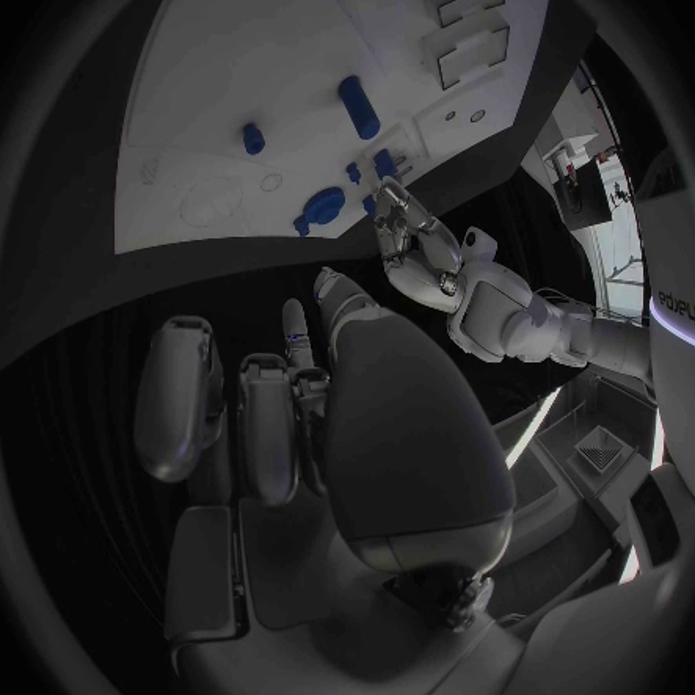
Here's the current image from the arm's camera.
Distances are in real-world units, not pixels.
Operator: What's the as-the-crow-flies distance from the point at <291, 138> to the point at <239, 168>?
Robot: 0.052 meters
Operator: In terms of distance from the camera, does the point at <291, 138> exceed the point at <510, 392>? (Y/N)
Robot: N
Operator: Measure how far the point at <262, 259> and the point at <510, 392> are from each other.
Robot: 1.362 meters
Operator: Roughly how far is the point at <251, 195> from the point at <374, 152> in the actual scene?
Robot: 0.141 meters
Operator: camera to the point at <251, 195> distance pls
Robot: 0.184 meters
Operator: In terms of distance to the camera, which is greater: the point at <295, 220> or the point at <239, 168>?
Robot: the point at <295, 220>
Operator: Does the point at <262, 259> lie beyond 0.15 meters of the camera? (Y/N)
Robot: Y
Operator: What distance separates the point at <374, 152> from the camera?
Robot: 0.202 meters
